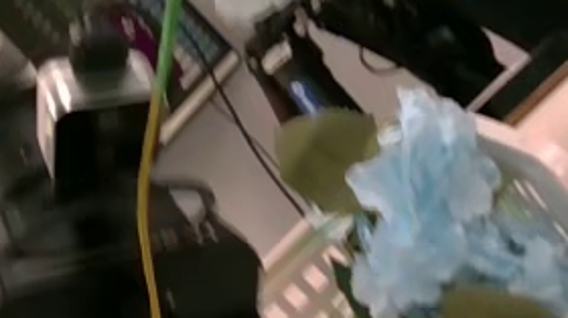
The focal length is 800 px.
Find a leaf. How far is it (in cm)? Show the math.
Position in the image: (459, 310)
Edges: (443, 310), (550, 310)
Size in the image = 550 - 443 = 107 px
Real size ≈ 6.3 cm
Depth = focal length · real size / size in the image = 800 · 6.3 / 107 = 47.1 cm
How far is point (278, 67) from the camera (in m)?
1.030
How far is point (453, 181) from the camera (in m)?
0.503
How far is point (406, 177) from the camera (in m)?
0.502
